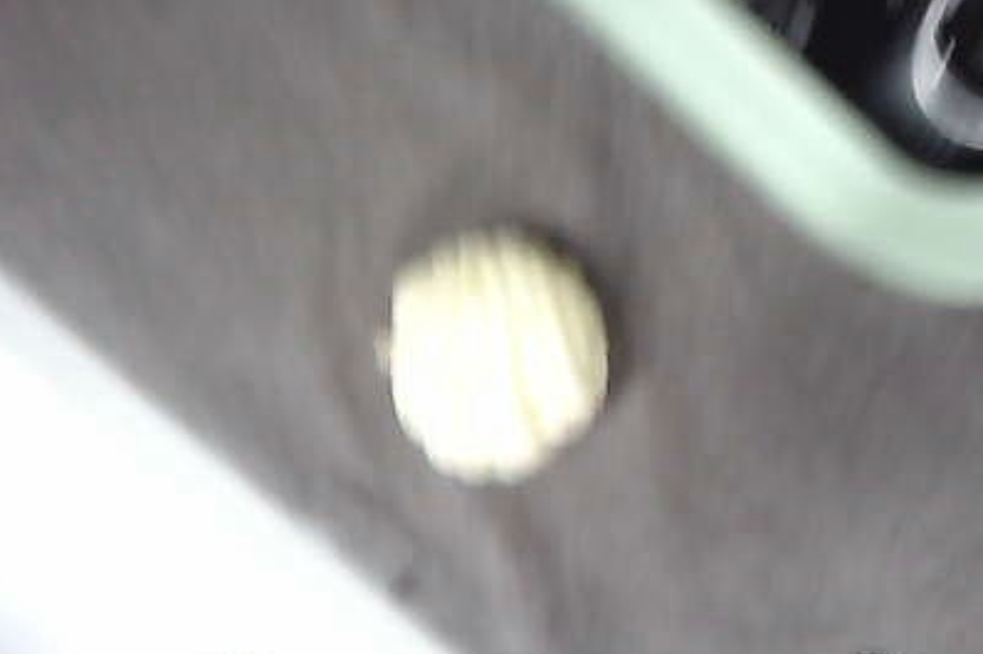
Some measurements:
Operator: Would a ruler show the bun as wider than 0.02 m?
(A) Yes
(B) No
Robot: A
